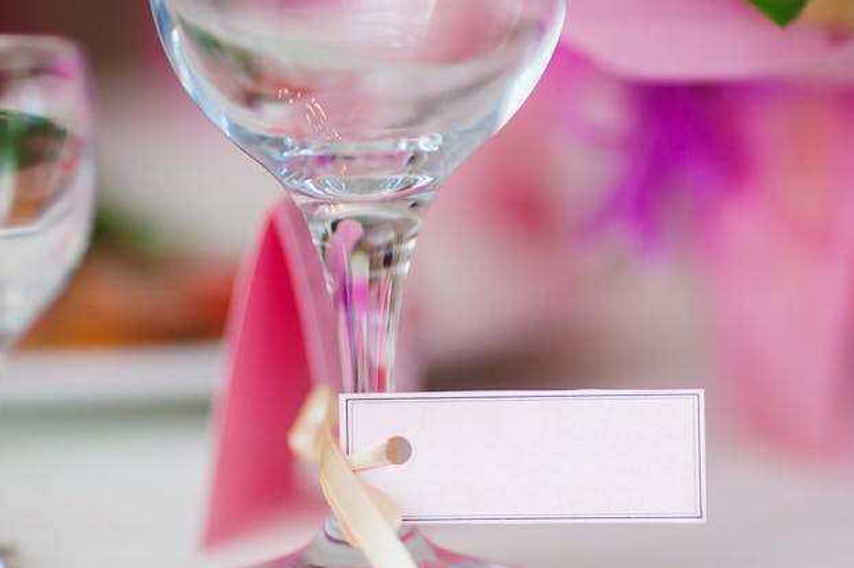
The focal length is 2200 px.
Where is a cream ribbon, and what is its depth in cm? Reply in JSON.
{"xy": [362, 501], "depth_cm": 42.2}
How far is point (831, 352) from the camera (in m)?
0.581
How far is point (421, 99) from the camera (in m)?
0.407
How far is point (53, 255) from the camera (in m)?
0.405
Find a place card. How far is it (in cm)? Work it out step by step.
Location: (535, 454)
Opposite edges: (342, 445), (704, 462)
Size in the image = √((704 − 342)² + (462 − 445)²) = 362 px
Physical size ≈ 7.0 cm
Depth = focal length × physical size / size in the image = 2200 × 7.0 / 362 = 42.5 cm
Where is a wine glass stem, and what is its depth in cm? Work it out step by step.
Location: (366, 279)
Opposite edges: (364, 203), (369, 392)
Size in the image = √((369 − 364)² + (392 − 203)²) = 189 px
Physical size ≈ 3.7 cm
Depth = focal length × physical size / size in the image = 2200 × 3.7 / 189 = 43.1 cm
